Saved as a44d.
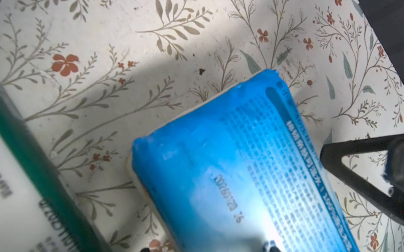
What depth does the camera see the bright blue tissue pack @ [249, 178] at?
Somewhere near 9.1 centimeters.

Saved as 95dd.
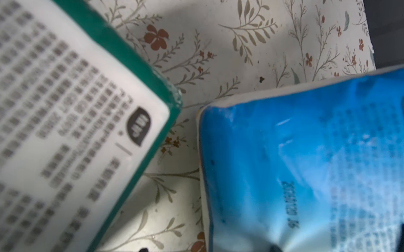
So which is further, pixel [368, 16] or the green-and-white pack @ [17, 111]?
Pixel [368, 16] is further away.

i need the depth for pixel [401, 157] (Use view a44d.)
Estimated at 7.0 centimeters.

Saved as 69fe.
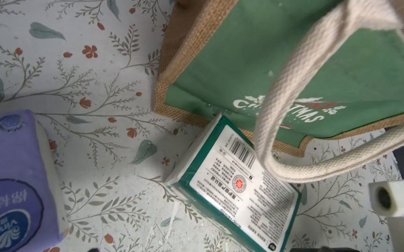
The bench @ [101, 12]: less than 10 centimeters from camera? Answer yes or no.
no

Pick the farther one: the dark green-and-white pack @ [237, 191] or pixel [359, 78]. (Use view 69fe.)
Looks like the dark green-and-white pack @ [237, 191].

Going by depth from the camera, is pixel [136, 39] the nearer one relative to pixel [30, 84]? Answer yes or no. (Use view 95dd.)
no

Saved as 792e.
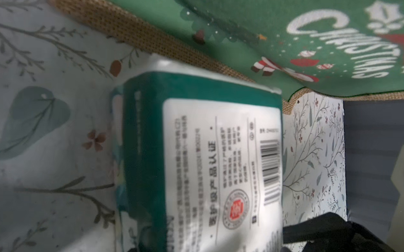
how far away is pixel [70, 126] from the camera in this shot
10.3 centimeters or so.

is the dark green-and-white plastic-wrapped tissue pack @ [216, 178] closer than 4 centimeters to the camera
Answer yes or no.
no

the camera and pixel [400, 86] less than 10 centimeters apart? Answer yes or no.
no

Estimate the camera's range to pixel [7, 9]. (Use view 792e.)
Pixel [7, 9] sits about 8.9 centimeters away.

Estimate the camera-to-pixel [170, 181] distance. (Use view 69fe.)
Its depth is about 21.6 centimeters.

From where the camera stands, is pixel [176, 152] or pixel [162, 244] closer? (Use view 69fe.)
Pixel [162, 244], I think.

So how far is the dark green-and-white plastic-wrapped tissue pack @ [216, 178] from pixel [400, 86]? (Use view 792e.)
Estimated: 17.9 centimeters.

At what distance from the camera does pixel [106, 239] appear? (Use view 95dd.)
Approximately 10.7 centimeters.

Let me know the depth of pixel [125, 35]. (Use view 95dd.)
That's 11.8 centimeters.

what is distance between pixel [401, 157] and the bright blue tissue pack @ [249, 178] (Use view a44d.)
Close to 5.2 centimeters.

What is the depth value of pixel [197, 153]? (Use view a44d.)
Its depth is about 8.5 centimeters.

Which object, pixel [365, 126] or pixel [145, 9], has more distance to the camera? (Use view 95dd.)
Pixel [145, 9] is further.

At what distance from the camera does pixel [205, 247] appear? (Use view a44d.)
Maybe 8.2 centimeters.

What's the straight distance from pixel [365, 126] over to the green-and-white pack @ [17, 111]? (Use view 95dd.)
That's roughly 11.3 centimeters.

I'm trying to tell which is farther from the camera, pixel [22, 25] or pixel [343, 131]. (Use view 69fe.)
Pixel [343, 131] is the farther one.

